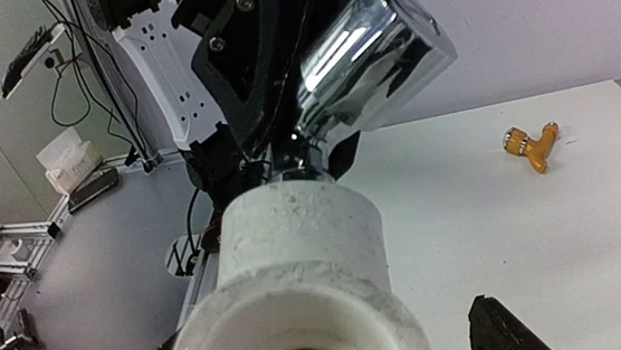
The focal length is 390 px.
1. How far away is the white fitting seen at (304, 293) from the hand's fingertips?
2.1 in
